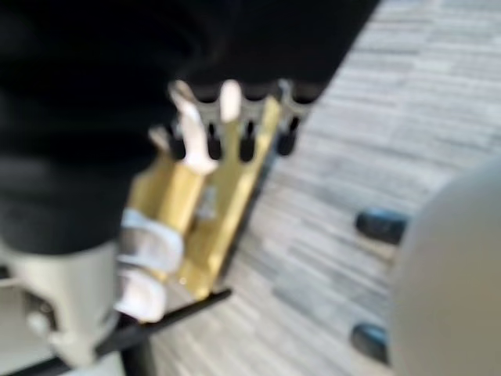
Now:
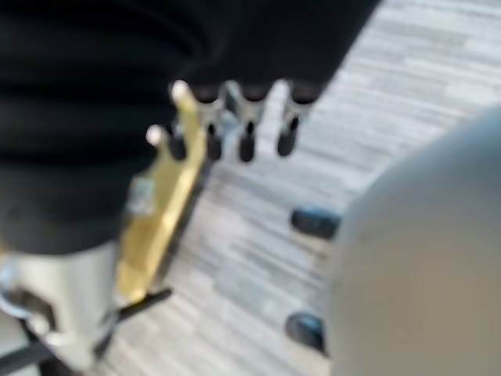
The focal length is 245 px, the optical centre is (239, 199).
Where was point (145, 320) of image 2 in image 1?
[207, 318]
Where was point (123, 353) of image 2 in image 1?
[189, 346]
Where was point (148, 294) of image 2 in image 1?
[211, 292]
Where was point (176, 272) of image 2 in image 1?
[236, 274]
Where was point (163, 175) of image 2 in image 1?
[224, 181]
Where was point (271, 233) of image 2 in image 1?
[332, 238]
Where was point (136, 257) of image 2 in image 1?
[200, 257]
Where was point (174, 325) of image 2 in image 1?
[234, 324]
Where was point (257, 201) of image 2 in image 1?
[316, 204]
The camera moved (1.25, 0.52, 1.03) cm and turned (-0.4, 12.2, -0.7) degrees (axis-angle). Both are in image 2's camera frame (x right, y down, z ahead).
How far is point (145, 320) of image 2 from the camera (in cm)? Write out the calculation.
Same point in image 1: (207, 318)
Lens distortion: small
Corrected for the turn = (207, 318) rotated by (0.4, -12.2, 0.7) degrees = (150, 321)
Shift in x = 150 − 145 = 5 px, too small to triangulate
Estimated depth ≈ 71.2 cm
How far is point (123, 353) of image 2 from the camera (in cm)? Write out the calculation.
Same point in image 1: (189, 346)
Lens distortion: small
Corrected for the turn = (189, 346) rotated by (0.4, -12.2, 0.7) degrees = (130, 353)
Shift in x = 130 − 123 = 7 px, too small to triangulate
Estimated depth ≈ 73.7 cm
